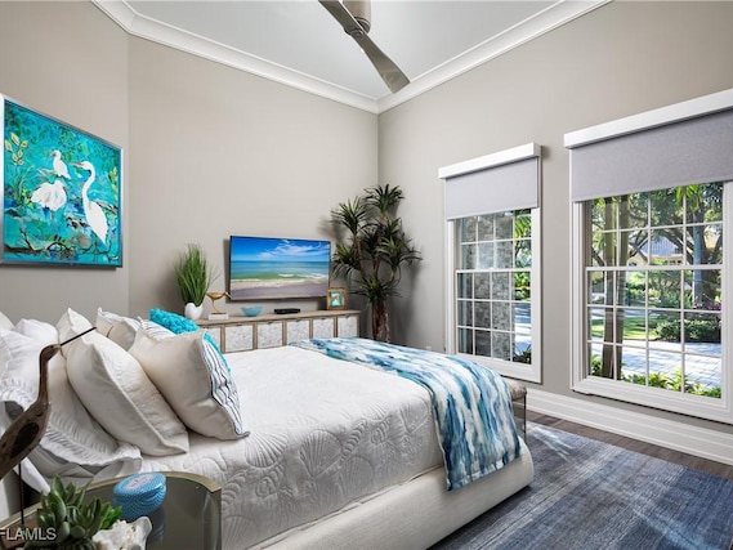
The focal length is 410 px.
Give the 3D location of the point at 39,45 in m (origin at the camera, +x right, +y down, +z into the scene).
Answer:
(-2.06, -1.44, 2.63)

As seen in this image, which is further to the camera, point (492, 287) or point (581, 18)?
point (492, 287)

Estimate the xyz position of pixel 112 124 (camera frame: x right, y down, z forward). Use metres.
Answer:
(-2.02, -1.21, 3.32)

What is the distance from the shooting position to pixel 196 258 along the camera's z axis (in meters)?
3.87

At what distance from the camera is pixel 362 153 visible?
529cm

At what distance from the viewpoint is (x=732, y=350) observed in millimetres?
2509

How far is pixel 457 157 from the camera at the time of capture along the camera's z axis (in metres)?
4.32

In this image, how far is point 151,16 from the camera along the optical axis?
356cm

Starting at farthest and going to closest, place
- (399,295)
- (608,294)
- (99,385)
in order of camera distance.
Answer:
(399,295) > (608,294) > (99,385)

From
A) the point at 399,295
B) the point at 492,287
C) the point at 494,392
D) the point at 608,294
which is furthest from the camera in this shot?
the point at 399,295

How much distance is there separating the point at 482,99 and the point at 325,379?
3356 millimetres

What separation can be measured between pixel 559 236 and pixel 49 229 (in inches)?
149

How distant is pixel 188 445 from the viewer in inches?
51.2

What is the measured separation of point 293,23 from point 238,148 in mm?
1309

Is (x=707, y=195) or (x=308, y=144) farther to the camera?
(x=308, y=144)

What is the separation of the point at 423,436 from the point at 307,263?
10.5 feet

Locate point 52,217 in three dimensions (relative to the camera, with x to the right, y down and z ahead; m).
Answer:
(-2.04, -0.38, 2.71)

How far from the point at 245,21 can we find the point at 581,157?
313 centimetres

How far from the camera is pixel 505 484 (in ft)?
6.69

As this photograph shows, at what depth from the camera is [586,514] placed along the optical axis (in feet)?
6.46

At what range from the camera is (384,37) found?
3822 millimetres

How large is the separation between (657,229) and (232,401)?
3.15 m

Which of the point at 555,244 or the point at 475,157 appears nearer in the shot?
the point at 555,244
